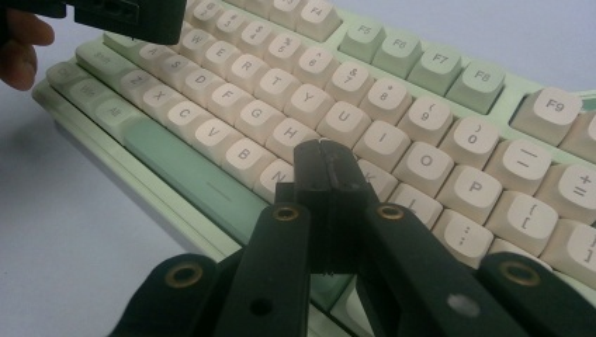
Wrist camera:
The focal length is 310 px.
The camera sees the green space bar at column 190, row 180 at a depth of 124 millimeters.
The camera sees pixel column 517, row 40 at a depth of 191 millimeters.
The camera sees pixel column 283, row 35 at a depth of 153 millimeters.
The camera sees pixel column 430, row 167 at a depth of 115 millimeters.
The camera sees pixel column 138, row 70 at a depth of 157 millimeters.
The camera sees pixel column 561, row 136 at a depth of 116 millimeters.
